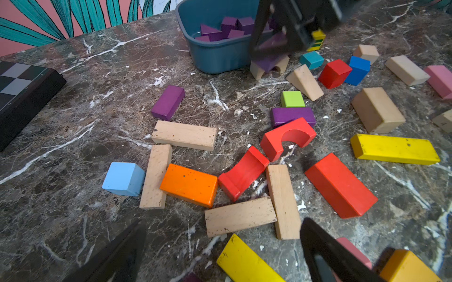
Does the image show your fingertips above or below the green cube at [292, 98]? below
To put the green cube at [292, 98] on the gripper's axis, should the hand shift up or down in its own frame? up
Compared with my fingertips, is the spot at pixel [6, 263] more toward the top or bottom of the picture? bottom
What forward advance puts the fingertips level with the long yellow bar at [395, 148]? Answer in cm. 11
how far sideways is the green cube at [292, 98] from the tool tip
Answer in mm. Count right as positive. +111
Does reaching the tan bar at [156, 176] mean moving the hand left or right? left
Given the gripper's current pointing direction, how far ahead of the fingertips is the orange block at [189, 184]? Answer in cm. 7
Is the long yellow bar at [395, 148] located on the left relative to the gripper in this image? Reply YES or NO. NO
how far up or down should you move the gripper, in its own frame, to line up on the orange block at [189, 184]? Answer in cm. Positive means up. -3
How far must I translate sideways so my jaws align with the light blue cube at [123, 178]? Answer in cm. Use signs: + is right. -11
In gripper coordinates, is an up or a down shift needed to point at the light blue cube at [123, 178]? down
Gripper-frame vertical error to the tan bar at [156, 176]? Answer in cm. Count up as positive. -4
